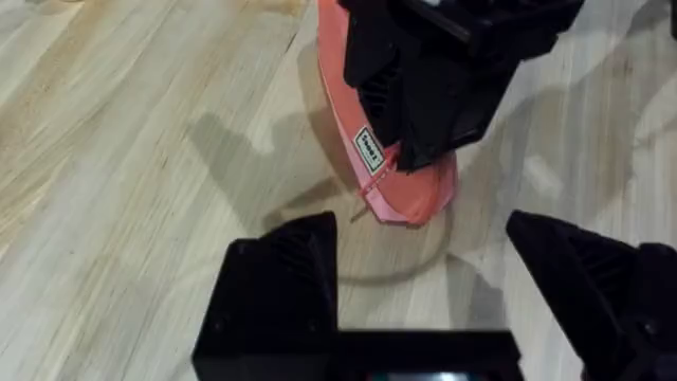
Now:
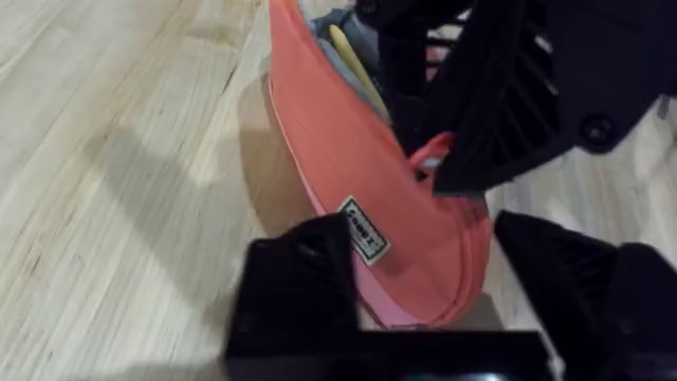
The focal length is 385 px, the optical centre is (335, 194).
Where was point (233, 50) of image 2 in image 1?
[295, 20]
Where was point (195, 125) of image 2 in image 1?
[264, 77]
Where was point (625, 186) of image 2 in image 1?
[629, 135]
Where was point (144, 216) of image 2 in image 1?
[228, 137]
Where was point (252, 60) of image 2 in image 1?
[308, 28]
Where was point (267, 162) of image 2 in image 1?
[311, 104]
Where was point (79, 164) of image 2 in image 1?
[190, 102]
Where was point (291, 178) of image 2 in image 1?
[328, 116]
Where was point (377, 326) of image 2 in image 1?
[376, 222]
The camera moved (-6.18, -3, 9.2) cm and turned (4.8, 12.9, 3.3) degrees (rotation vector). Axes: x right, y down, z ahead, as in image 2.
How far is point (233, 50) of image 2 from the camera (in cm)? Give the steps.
Same point in image 1: (295, 20)
Lens distortion: small
Without the rotation = (295, 20) rotated by (-4.8, -12.9, -3.3) degrees = (197, 55)
Parallax in x = 197 - 233 = -36 px
Pixels from centre = 197 - 335 = -138 px
Depth = (focal length × move right - pixels from centre × move ahead) / parallax = (385 × (-6.18) - (-138) × 9.2) / (-36) = (-2379.3 - (-1269.6)) / (-36) = -1109.7 / (-36) = 30.8 cm
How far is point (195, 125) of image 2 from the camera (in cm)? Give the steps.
Same point in image 1: (264, 77)
Lens distortion: small
Without the rotation = (264, 77) rotated by (-4.8, -12.9, -3.3) degrees = (165, 112)
Parallax in x = 165 - 195 = -30 px
Pixels from centre = 165 - 335 = -170 px
Depth = (focal length × move right - pixels from centre × move ahead) / parallax = (385 × (-6.18) - (-170) × 9.2) / (-30) = (-2379.3 - (-1564)) / (-30) = -815.3 / (-30) = 27.2 cm
